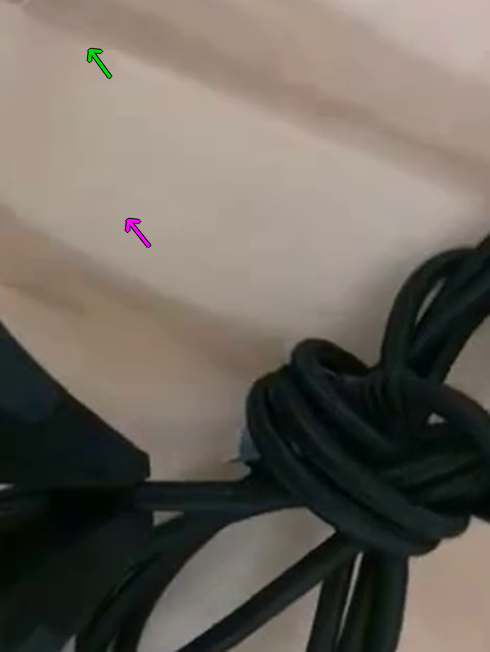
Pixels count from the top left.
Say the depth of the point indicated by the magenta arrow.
Approximately 12.6 cm.

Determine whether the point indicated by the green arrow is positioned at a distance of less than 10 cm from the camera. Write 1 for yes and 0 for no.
0

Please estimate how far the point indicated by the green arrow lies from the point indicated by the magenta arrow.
Approximately 3.0 cm.

